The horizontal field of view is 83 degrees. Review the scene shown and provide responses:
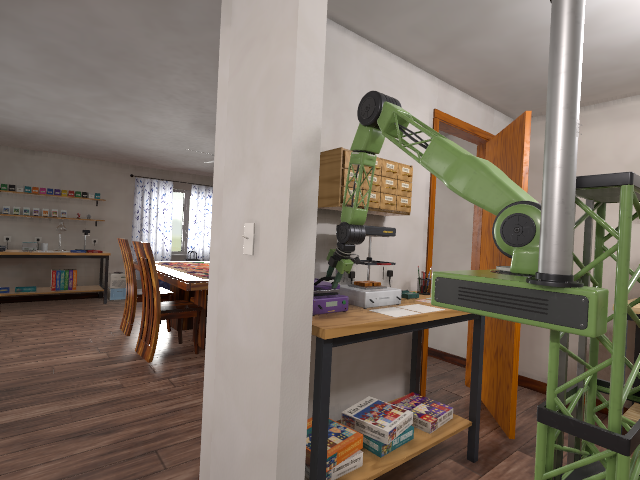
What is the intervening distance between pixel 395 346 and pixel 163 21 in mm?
2307

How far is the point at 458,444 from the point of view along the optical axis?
2.17 metres

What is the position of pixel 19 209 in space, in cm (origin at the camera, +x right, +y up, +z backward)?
(-448.5, 45.5, -541.0)

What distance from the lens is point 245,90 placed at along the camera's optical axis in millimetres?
1414

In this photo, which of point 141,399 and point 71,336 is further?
point 71,336

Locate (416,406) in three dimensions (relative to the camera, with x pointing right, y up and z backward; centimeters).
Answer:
(54.0, -93.1, -202.7)

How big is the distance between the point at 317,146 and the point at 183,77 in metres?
1.97

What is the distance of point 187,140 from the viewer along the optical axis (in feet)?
14.76

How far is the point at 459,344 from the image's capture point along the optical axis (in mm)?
3589

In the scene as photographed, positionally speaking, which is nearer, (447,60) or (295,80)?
(295,80)

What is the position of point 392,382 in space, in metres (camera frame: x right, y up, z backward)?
(0.458, -0.900, -2.289)

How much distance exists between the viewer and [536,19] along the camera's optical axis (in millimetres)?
1793

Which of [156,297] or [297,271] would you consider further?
[156,297]

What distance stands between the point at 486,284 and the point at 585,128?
2.88 metres

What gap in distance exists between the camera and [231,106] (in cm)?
150.9

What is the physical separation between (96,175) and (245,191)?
5.89 m

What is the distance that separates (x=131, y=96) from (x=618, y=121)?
12.638ft

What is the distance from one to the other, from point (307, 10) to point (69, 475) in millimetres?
2271

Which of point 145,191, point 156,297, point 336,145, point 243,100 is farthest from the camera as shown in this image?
point 145,191

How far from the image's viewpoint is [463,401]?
2.77 metres

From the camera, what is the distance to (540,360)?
3.02 meters

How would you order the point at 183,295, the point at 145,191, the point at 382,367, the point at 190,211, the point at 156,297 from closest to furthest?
the point at 382,367 → the point at 156,297 → the point at 183,295 → the point at 145,191 → the point at 190,211

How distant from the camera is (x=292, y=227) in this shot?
115.9cm
